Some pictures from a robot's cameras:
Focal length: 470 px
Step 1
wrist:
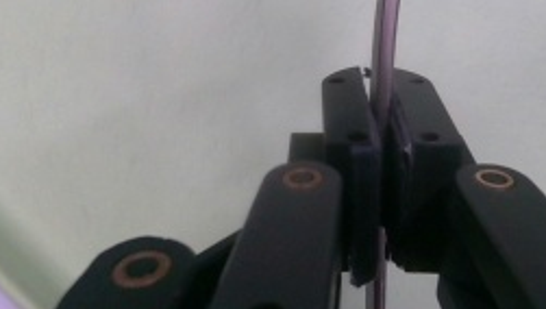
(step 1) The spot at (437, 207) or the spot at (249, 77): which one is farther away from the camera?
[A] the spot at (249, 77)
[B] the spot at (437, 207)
[A]
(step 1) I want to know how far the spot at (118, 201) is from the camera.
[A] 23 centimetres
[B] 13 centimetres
[B]
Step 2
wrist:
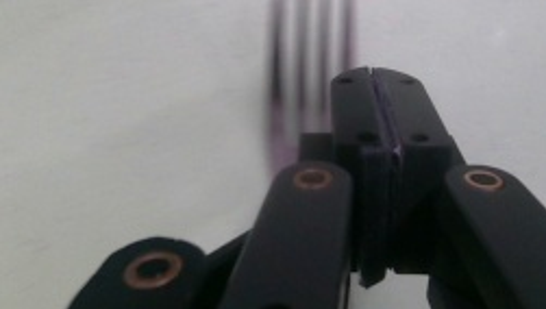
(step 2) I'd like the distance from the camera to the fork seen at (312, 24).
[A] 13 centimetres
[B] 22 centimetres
[A]
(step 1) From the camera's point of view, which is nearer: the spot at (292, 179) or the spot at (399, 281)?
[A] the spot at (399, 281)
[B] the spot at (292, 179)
[B]
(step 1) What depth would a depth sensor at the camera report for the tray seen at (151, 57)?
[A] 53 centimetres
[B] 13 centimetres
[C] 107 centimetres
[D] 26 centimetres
[B]
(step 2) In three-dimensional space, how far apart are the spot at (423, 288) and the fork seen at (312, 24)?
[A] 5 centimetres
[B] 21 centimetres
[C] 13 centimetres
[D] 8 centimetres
[D]
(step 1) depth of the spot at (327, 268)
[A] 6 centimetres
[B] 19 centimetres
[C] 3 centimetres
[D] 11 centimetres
[A]
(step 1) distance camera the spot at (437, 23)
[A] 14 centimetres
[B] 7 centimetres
[A]
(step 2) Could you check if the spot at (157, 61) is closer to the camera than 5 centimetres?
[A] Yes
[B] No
[B]
